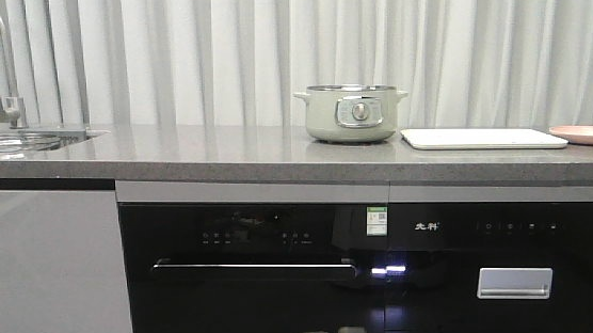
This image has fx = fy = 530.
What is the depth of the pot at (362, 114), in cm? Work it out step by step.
Physical size ≈ 22.9 cm
Edges: (306, 114), (396, 114)
Size in the image = 396 − 306 = 90 px
Depth = focal length × physical size ÷ size in the image = 530 × 22.9 ÷ 90 = 134.9 cm
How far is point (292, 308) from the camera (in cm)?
122.9
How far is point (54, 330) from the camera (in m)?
1.24
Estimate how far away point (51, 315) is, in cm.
122.4
